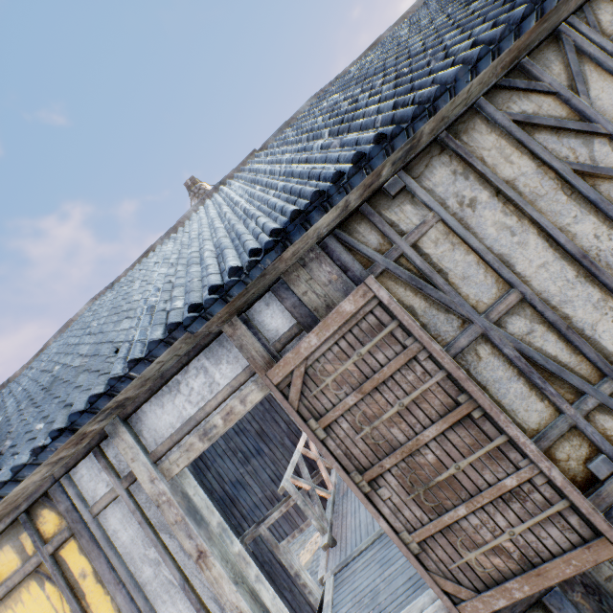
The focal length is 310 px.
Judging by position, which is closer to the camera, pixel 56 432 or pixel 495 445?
pixel 495 445

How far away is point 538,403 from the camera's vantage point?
90.7 inches

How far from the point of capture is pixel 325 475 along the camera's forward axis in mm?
6078

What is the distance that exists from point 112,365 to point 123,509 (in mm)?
1333

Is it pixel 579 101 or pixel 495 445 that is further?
pixel 579 101

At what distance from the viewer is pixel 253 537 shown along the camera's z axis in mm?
7902

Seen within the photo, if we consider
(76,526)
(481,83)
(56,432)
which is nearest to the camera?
(56,432)

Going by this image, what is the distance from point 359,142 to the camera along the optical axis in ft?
7.16

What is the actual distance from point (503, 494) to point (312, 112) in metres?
5.53

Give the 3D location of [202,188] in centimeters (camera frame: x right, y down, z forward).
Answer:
(-328, -374, 969)

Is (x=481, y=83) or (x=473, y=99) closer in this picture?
(x=481, y=83)

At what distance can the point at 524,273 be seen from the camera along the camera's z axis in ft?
7.92

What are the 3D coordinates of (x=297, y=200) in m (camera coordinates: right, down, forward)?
(-0.07, -0.77, 2.24)

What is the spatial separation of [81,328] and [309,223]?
4.60 meters

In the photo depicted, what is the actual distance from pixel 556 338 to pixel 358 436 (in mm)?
1683

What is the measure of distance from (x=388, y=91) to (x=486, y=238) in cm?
168

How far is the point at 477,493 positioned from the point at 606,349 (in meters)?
1.46

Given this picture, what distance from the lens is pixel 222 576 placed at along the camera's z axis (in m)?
2.43

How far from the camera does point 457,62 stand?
84.4 inches

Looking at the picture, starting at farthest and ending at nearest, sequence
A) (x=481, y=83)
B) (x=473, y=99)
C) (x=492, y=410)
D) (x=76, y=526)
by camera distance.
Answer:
(x=76, y=526) → (x=473, y=99) → (x=481, y=83) → (x=492, y=410)

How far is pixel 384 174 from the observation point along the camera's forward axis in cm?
236

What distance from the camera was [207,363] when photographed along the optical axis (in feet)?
8.87

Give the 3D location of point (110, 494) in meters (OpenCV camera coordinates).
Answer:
(-1.71, 1.64, 2.67)
